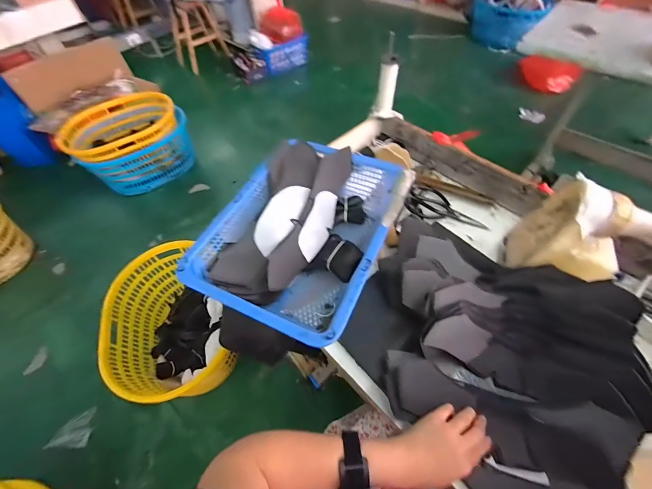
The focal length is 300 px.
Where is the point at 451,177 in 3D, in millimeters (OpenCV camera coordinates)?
(326, -174, 775)

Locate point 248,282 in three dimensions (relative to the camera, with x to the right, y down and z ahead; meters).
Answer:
(-0.136, 0.067, 0.522)

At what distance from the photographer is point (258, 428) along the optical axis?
1.201m

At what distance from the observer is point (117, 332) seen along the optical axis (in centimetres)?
114.0

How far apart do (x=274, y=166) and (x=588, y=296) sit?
57.8 centimetres

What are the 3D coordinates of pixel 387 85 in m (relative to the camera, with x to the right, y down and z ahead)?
(0.154, -0.400, 0.753)

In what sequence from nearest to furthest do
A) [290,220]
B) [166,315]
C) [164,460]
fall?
[290,220], [164,460], [166,315]

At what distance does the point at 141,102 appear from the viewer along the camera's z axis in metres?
1.938

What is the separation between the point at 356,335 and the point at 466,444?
0.229 meters

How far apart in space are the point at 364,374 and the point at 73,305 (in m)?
1.541

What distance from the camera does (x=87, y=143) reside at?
180.7 centimetres

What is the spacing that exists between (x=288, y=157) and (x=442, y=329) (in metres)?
0.451

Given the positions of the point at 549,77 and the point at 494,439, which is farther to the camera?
the point at 549,77

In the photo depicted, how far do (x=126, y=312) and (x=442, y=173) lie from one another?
1287mm

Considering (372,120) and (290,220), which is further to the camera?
(372,120)

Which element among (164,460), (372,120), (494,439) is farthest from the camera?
(164,460)

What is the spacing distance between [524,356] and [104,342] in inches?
49.46

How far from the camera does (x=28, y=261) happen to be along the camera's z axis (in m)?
1.715

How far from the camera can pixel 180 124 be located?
1.846 meters

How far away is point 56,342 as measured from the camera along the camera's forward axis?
1331mm

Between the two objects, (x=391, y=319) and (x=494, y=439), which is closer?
(x=494, y=439)

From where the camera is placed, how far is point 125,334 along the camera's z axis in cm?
117.5

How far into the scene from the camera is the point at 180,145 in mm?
1860
